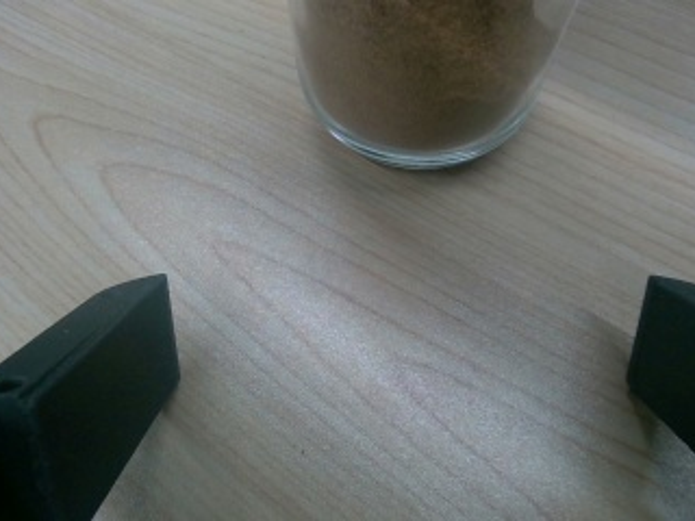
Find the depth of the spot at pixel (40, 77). About 11.7 cm.
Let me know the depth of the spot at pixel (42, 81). About 11.7 cm.
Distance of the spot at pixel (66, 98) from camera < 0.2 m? Yes.
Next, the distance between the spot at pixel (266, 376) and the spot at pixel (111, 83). About 8.3 cm.
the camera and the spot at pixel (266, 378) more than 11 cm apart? No.
